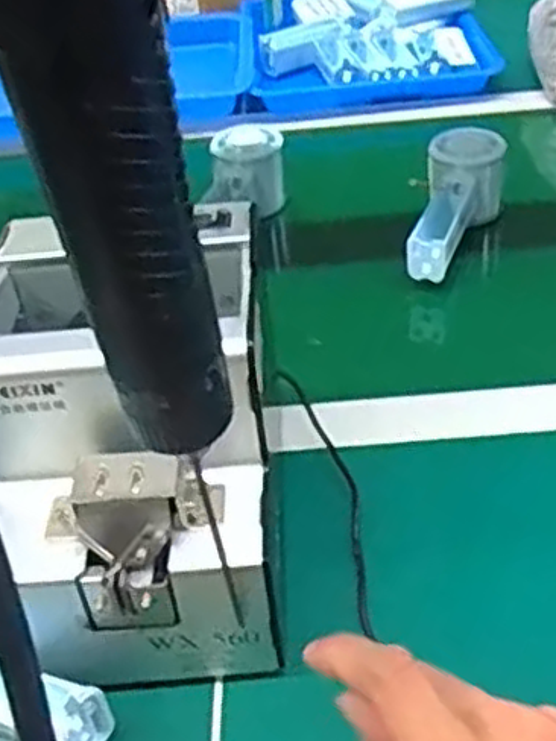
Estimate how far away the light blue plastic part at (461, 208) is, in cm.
71.9
